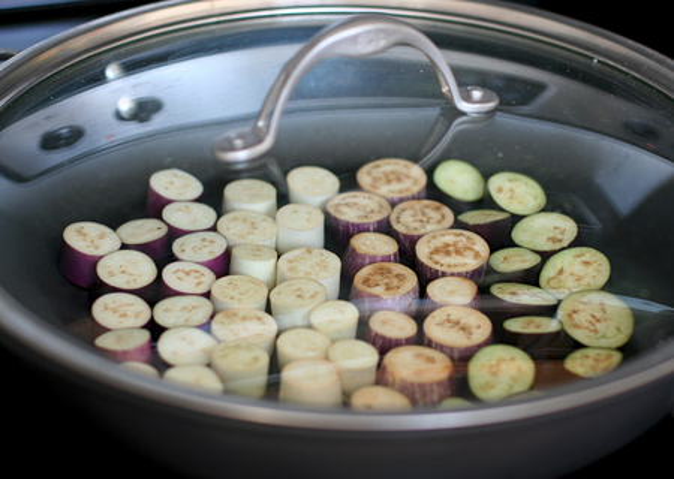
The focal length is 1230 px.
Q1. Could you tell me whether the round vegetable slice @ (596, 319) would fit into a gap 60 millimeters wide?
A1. yep

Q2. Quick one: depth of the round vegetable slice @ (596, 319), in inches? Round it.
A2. 23 inches

